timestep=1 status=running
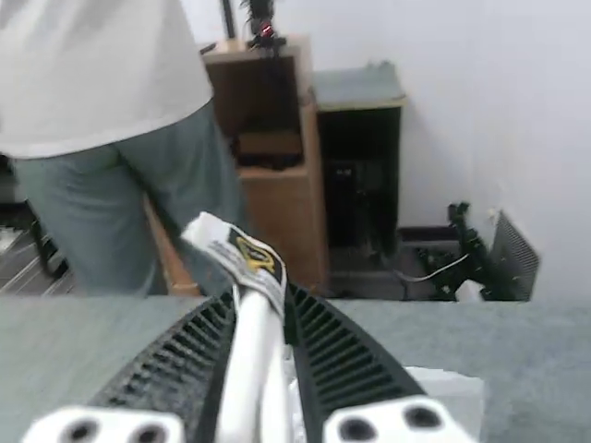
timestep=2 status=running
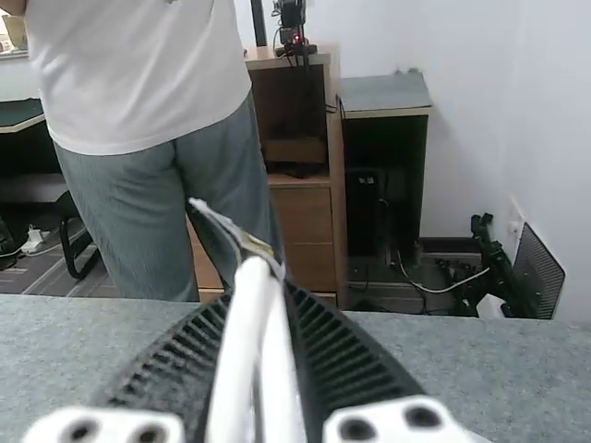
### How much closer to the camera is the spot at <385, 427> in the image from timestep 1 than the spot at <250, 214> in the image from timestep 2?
73.7 centimeters

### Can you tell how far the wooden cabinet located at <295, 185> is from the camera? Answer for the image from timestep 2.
Roughly 106.4 centimeters

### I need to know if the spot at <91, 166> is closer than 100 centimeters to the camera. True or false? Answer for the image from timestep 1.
True

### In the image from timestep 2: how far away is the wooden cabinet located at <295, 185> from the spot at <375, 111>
Roughly 36.3 centimeters

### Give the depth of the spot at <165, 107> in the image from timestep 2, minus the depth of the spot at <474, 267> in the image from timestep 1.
-60.5 centimeters

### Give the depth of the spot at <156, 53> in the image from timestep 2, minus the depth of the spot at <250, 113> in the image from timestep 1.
-48.5 centimeters

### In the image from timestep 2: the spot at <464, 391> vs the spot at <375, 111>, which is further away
The spot at <375, 111>

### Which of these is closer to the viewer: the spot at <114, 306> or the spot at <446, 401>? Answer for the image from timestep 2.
The spot at <446, 401>

